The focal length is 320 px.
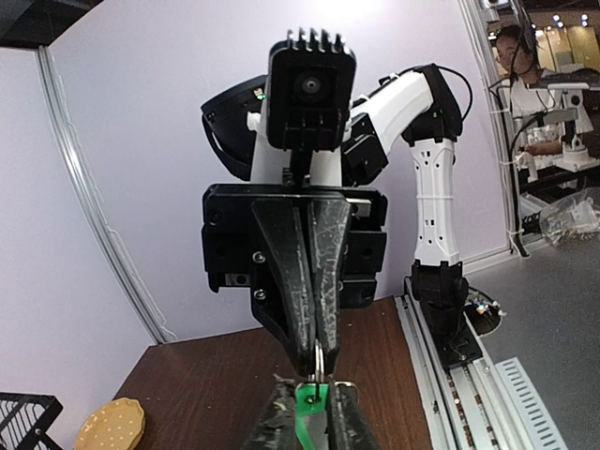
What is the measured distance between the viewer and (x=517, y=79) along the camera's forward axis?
50.2 centimetres

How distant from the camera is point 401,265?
2.275ft

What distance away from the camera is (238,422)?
0.471 meters

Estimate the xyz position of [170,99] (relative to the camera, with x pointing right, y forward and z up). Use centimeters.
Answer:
(-31.5, 62.5, 30.4)

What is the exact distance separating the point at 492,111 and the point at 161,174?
2.509 ft

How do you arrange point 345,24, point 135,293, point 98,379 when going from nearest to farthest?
point 345,24, point 98,379, point 135,293

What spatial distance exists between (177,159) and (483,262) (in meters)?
0.751

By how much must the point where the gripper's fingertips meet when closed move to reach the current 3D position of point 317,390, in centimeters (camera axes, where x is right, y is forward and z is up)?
(0.2, -0.9, 0.7)

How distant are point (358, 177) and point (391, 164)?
1.272 ft

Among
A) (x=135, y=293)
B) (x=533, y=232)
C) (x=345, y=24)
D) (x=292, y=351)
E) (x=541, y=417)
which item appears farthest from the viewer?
(x=135, y=293)

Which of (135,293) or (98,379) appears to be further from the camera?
(135,293)

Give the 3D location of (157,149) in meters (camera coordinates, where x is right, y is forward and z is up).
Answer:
(-0.356, 0.668, 0.199)

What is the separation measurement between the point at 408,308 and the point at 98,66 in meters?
0.939

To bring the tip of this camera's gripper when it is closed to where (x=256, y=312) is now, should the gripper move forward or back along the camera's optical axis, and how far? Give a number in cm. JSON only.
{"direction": "forward", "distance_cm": 6.4}

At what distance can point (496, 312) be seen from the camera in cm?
49.7

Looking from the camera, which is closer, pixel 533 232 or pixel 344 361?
pixel 344 361

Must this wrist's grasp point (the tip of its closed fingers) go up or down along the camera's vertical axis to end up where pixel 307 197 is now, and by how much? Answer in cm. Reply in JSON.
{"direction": "up", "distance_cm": 6.9}

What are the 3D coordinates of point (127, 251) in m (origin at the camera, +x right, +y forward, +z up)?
(-0.499, 0.773, -0.048)

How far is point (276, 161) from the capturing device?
16.5 centimetres

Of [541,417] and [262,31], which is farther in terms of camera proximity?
[262,31]

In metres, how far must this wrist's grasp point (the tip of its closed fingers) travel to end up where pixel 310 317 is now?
0.026

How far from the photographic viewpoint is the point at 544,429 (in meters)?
0.268

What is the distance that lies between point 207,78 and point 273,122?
59.9 cm

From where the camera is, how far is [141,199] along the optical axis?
71.6 centimetres

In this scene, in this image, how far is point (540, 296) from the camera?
481 mm

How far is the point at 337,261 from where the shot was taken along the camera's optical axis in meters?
0.121

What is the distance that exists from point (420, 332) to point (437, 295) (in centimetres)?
13.3
